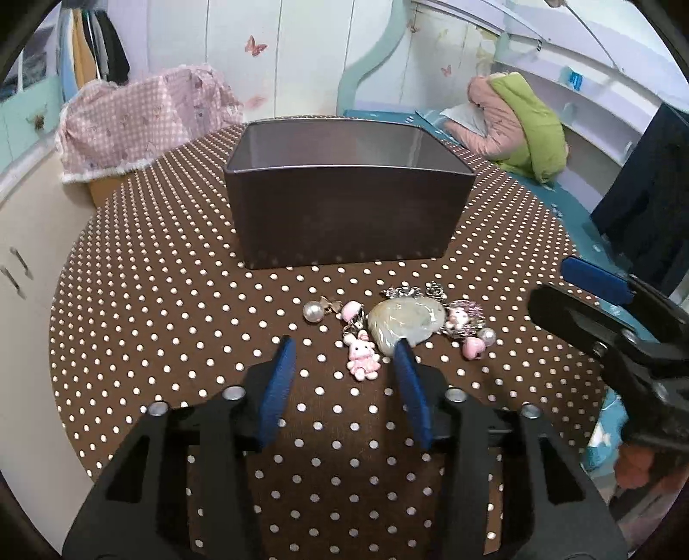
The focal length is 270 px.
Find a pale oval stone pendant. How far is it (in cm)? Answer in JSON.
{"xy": [407, 323], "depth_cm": 13.4}
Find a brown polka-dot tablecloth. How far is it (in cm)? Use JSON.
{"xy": [151, 310], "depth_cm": 13.3}
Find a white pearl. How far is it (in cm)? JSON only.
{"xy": [312, 311], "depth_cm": 13.7}
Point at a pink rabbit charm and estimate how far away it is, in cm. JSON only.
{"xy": [363, 356], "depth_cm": 12.5}
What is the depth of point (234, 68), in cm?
101.8
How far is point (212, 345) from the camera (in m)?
0.125
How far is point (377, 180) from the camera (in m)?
0.129
